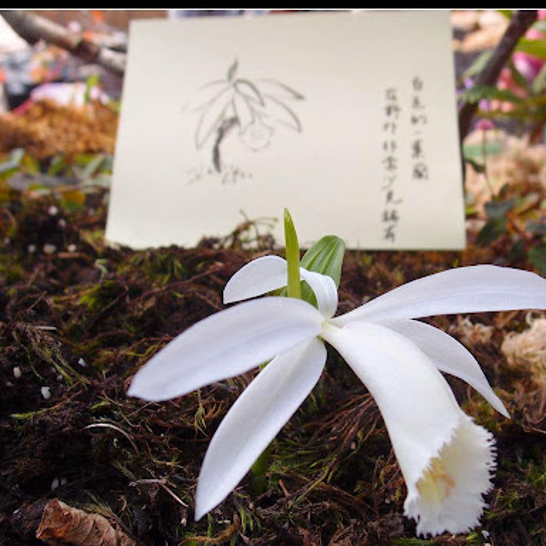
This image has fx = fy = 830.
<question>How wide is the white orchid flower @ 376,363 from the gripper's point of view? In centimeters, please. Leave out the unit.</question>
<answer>7.4</answer>
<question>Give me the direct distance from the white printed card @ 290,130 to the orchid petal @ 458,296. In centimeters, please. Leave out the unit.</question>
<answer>12.8</answer>
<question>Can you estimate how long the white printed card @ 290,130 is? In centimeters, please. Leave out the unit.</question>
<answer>12.2</answer>
